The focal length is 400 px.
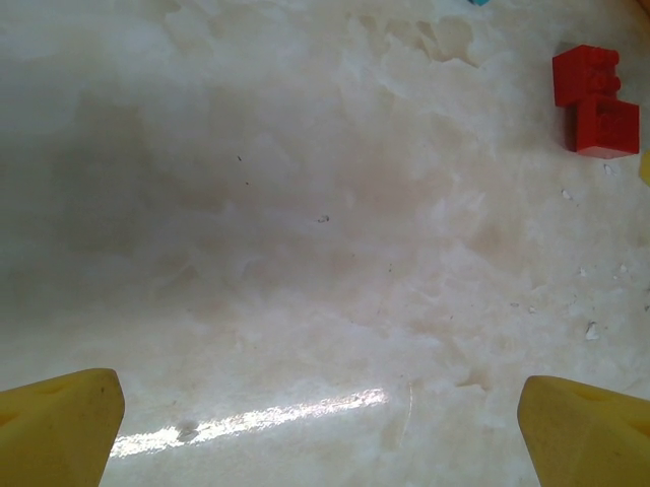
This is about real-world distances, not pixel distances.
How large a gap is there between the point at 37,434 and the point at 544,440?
3.89 inches

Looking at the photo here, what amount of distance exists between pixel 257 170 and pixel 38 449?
12.7cm

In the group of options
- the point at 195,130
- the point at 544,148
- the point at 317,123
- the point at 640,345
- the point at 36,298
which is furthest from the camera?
the point at 640,345

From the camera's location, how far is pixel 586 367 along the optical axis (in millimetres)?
270

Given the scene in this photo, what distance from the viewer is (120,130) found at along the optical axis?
151 millimetres

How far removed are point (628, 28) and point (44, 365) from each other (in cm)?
41.4

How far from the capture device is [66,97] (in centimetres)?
14.4

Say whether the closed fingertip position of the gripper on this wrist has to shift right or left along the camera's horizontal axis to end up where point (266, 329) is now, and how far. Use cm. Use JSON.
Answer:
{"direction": "left", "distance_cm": 2.3}

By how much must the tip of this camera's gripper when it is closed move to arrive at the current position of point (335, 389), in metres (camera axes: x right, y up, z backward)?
(0.007, -0.033, -0.095)

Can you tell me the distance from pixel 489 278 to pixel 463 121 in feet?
0.300

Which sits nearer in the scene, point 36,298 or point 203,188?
point 36,298

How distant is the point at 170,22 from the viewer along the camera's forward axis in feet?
0.520

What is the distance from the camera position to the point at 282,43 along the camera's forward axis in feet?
0.587

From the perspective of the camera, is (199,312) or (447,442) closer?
(199,312)

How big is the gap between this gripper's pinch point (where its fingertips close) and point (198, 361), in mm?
86

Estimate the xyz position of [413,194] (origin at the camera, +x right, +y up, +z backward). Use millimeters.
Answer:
(50, 28, -209)

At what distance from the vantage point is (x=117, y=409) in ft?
0.305

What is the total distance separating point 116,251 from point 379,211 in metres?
0.119

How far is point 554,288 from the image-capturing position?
0.840ft

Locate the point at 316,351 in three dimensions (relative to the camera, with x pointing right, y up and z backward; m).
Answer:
(-0.001, -0.048, -0.185)

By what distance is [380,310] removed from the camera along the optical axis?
0.655ft

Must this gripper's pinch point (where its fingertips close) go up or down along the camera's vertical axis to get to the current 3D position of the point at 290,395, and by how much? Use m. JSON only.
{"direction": "down", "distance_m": 0.033}

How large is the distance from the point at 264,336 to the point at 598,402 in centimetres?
12.6

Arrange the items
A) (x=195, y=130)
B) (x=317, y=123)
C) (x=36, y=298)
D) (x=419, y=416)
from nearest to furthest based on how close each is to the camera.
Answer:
(x=36, y=298), (x=195, y=130), (x=317, y=123), (x=419, y=416)

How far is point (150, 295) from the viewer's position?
0.155m

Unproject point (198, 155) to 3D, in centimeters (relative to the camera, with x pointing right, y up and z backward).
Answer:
(-4.9, 3.7, -16.3)

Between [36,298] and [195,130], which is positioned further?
[195,130]
